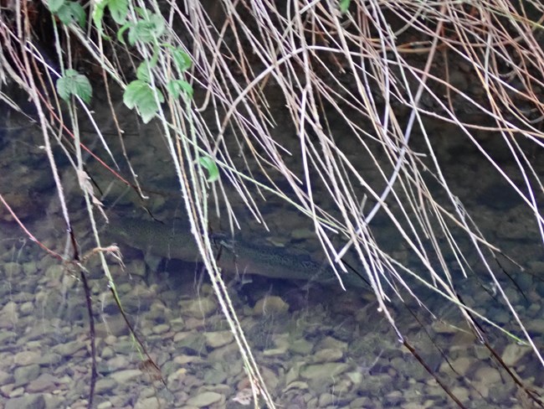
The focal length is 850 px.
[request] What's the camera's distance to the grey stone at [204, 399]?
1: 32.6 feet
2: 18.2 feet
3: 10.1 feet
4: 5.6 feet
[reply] 4
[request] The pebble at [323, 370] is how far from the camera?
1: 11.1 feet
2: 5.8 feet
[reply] 2
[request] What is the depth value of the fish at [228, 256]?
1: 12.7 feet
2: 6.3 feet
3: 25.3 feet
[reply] 2
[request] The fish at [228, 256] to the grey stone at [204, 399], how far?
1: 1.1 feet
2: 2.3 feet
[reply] 1
